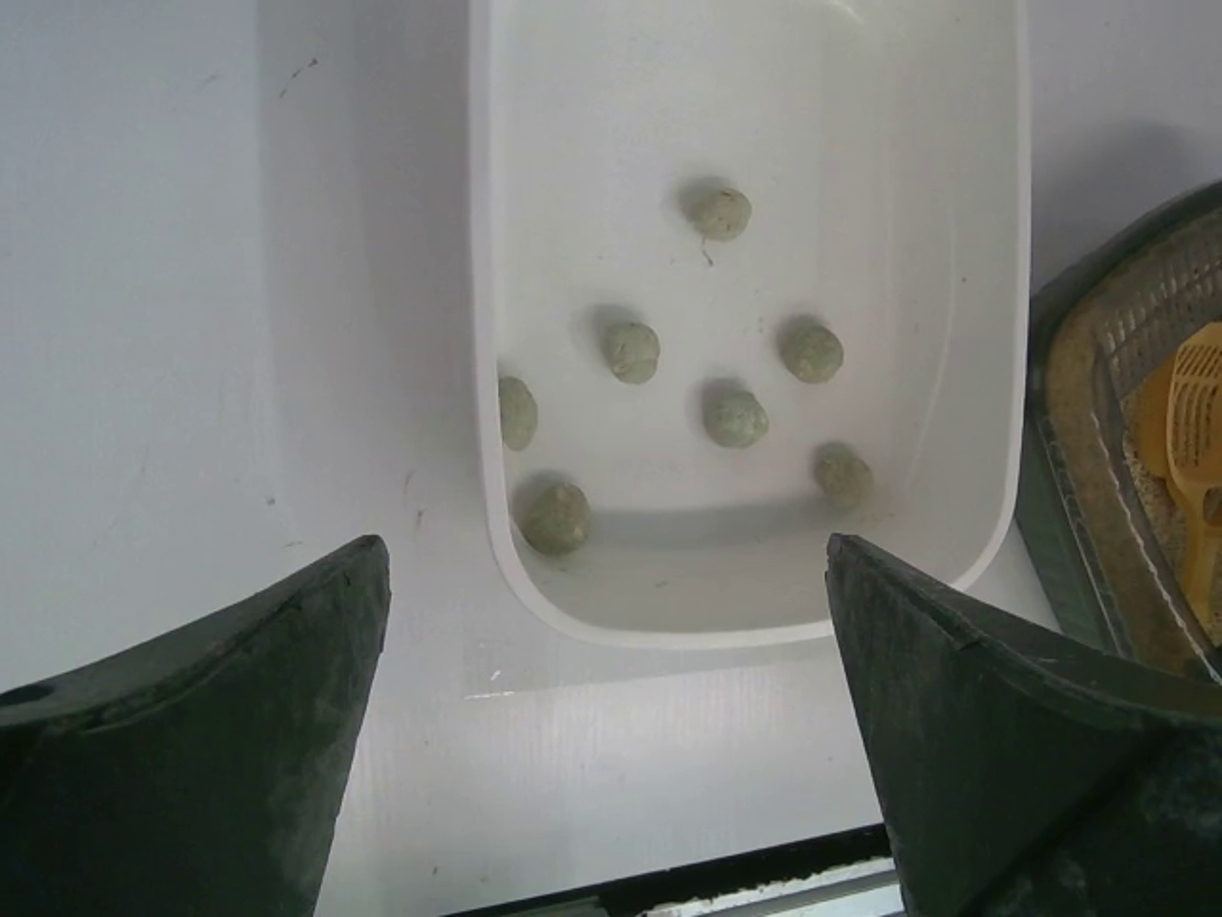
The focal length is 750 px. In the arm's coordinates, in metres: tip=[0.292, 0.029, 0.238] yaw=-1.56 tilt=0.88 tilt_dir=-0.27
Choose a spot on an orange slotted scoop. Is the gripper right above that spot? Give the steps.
Orange slotted scoop: pixel (1194, 402)
Going straight down, the gripper lands at: (489, 493)
Offset right in the image ≈ 0.409 m
Offset up in the image ≈ 0.038 m
Image right, in the arm's axes = (cos(yaw), sin(yaw)) = (cos(-1.56), sin(-1.56)) = (0.011, -1.000)
Image up, in the arm's axes = (-sin(yaw), cos(yaw)) = (1.000, 0.011)
Move = offset right × image right + offset up × image up = 0.409 × (0.011, -1.000) + 0.038 × (1.000, 0.011) = (0.042, -0.409) m
Target = tip + move = (0.292, 0.029) + (0.042, -0.409) = (0.334, -0.380) m
Length of the move = √(0.042² + (-0.409)²) = 0.411 m
Lined up (within 0.02 m)? 0.411 ≥ 0.02, so no
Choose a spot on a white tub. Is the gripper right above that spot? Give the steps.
White tub: pixel (867, 119)
Going straight down, the gripper lands at: (489, 493)
Offset right in the image ≈ 0.232 m
Offset up in the image ≈ 0.201 m
Image right, in the arm's axes = (cos(yaw), sin(yaw)) = (cos(-1.56), sin(-1.56)) = (0.011, -1.000)
Image up, in the arm's axes = (-sin(yaw), cos(yaw)) = (1.000, 0.011)
Move = offset right × image right + offset up × image up = 0.232 × (0.011, -1.000) + 0.201 × (1.000, 0.011) = (0.204, -0.230) m
Target = tip + move = (0.292, 0.029) + (0.204, -0.230) = (0.496, -0.201) m
Length of the move = √(0.204² + (-0.230)²) = 0.307 m
Lined up (within 0.02 m)? 0.307 ≥ 0.02, so no
